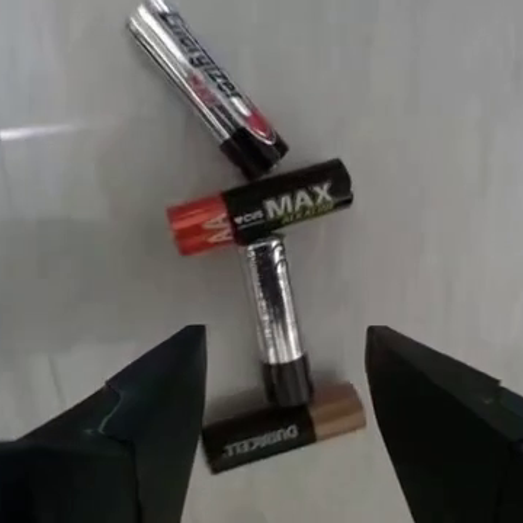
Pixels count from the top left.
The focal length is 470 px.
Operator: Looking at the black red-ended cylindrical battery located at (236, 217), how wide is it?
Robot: 14 millimeters
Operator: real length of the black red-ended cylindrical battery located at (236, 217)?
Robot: 49 millimeters
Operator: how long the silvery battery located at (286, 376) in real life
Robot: 49 millimeters
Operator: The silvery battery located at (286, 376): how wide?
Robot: 11 millimeters
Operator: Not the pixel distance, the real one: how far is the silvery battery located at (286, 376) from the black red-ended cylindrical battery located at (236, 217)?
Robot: 49 millimeters
